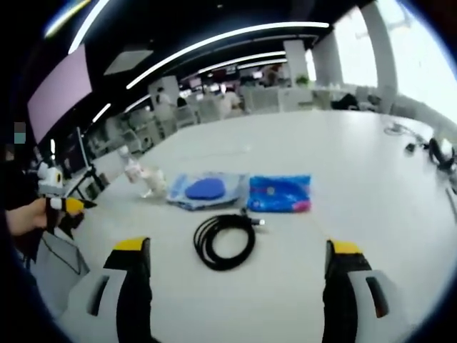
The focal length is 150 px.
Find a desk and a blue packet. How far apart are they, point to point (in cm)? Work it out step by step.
Desk: at (357, 186), depth ≈ 26.5 cm
Blue packet: at (279, 193), depth ≈ 30.1 cm
Difference in the image plane ≈ 19.0 cm
Depth difference = 30.1 − 26.5 = 3.6 cm
Distance = √(difference in the image plane² + depth difference²) = √(19.0² + 3.6²) = 19.3 cm
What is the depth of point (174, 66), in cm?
396.0
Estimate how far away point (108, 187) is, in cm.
60.4
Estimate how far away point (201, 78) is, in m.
3.103
